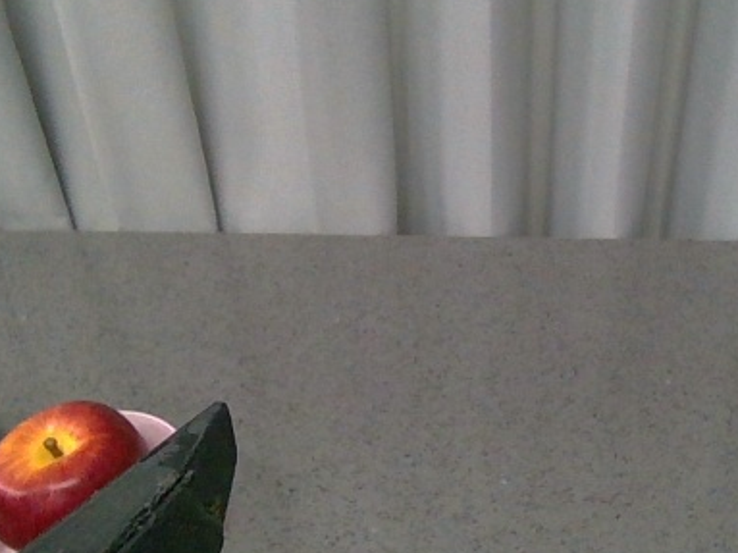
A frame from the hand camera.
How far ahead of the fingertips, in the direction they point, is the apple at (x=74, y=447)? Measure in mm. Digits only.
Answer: 202
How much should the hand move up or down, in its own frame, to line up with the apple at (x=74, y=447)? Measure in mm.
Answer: down: 205
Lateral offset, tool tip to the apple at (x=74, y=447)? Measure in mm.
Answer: left: 206
